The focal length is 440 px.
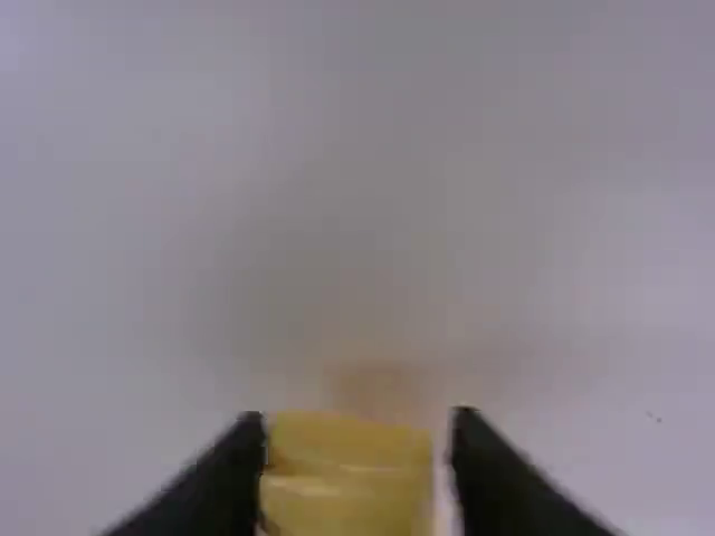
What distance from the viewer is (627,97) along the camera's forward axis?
0.082 metres

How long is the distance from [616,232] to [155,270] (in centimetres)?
10.1

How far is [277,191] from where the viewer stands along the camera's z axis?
0.294 ft

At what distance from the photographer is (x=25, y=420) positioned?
0.116 metres

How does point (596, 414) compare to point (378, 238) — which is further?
point (596, 414)

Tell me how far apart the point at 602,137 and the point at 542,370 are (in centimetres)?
5.7

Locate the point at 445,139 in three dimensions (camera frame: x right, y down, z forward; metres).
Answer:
(0.017, -0.026, 0.085)

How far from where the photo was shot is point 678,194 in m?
0.091

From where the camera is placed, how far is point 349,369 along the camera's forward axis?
0.110 meters

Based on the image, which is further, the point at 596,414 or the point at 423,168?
the point at 596,414

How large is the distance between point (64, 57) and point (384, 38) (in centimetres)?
5.8

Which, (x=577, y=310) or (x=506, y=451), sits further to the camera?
(x=577, y=310)

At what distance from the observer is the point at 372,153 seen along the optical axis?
0.087m

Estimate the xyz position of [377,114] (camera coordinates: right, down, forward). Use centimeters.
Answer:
(0.3, -3.0, 8.3)

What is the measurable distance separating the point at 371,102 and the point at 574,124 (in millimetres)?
40

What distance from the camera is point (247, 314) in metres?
0.102

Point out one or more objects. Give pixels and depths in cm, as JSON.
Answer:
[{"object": "yellow block", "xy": [349, 481], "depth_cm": 9.4}]

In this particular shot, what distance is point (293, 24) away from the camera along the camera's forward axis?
3.01 inches
